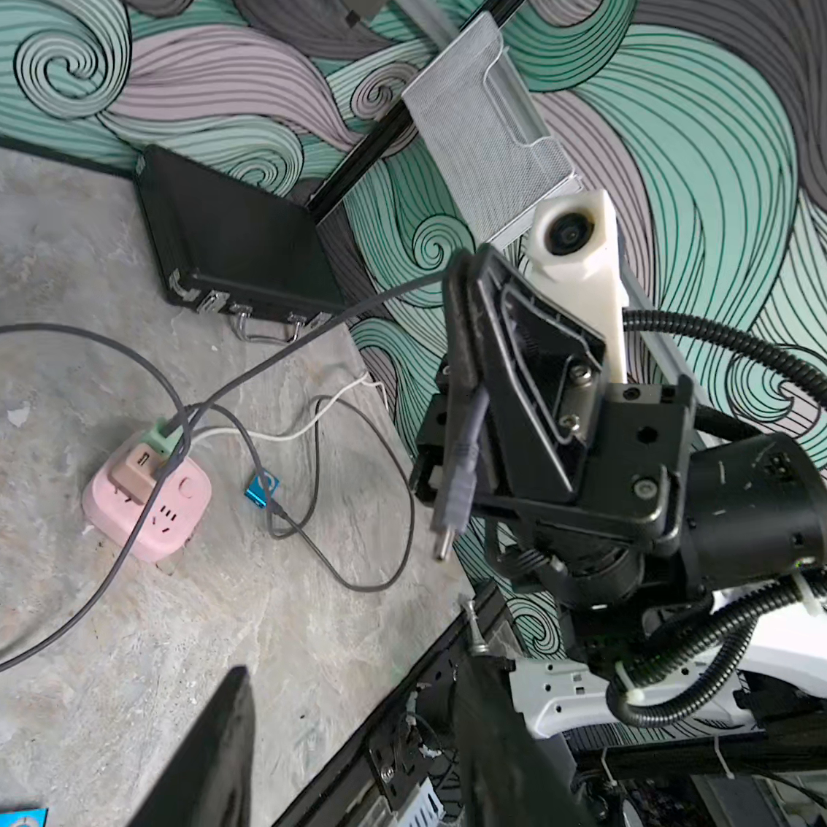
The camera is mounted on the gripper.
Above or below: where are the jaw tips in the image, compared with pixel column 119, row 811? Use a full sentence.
In the image, the jaw tips are above pixel column 119, row 811.

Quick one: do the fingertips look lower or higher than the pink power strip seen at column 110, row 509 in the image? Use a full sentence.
In the image, the fingertips appear lower than the pink power strip seen at column 110, row 509.

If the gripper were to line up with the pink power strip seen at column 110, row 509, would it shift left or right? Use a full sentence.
With the gripper as reference, the pink power strip seen at column 110, row 509 sits to the left.

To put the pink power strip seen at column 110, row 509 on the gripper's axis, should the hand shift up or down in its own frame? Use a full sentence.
For pointing at the pink power strip seen at column 110, row 509, the required vertical shift in gripper coordinates is down.

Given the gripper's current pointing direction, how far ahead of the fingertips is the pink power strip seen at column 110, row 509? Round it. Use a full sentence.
The approach depth from the fingertips to the pink power strip seen at column 110, row 509 is about 28 cm.

